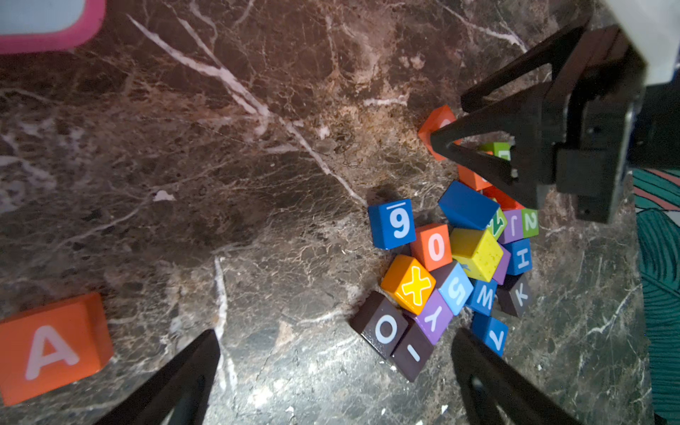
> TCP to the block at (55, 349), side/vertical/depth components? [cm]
left 11.5cm; down 0.6cm; forward 0.0cm
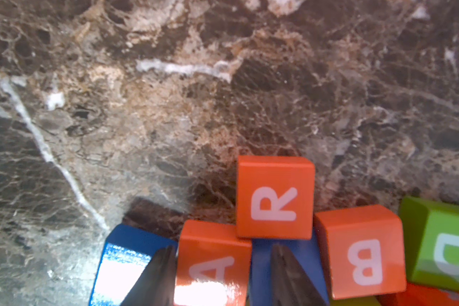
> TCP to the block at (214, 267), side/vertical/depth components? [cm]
left 0.2cm; down 0.2cm; back 0.1cm
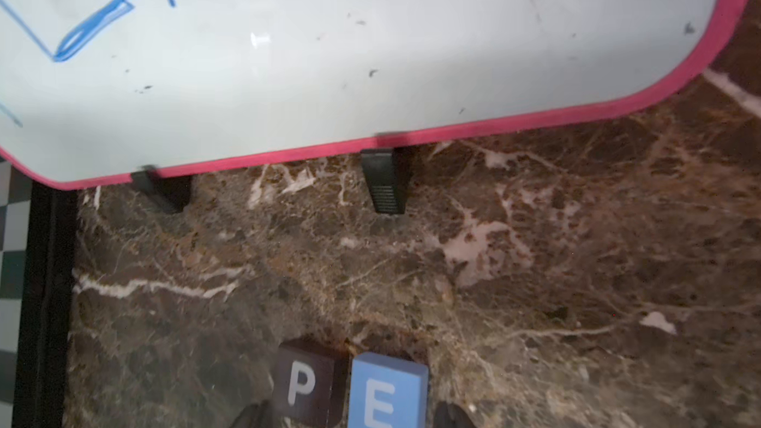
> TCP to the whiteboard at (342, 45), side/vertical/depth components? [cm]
left 0.3cm; up 7.9cm; forward 7.2cm
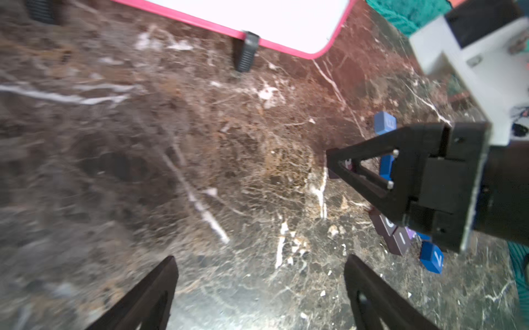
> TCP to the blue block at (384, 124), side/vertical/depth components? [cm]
right 18.3cm; up 1.0cm; forward 20.2cm
